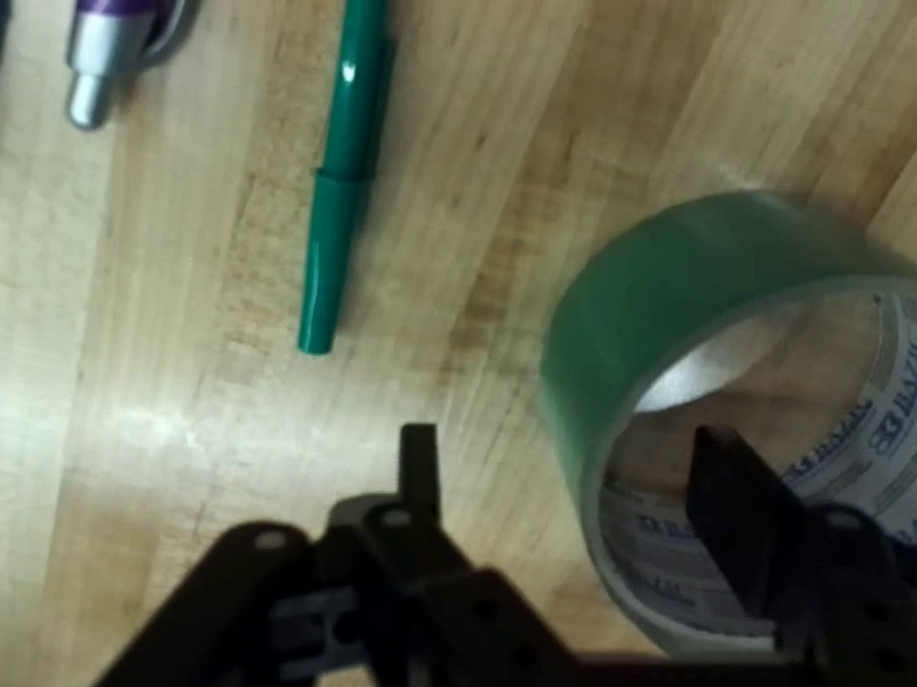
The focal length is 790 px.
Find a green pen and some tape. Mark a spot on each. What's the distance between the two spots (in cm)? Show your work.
Green pen: at (368, 46), depth ≈ 14.7 cm
Tape: at (844, 389), depth ≈ 19.1 cm
Gap in the image plane ≈ 12.9 cm
Depth gap = 19.1 − 14.7 = 4.4 cm
Total distance = √(gap in the image plane² + depth gap²) = √(12.9² + 4.4²) = 13.6 cm
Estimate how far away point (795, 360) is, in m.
0.187
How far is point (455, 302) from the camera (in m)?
0.179
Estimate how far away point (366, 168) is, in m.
0.158
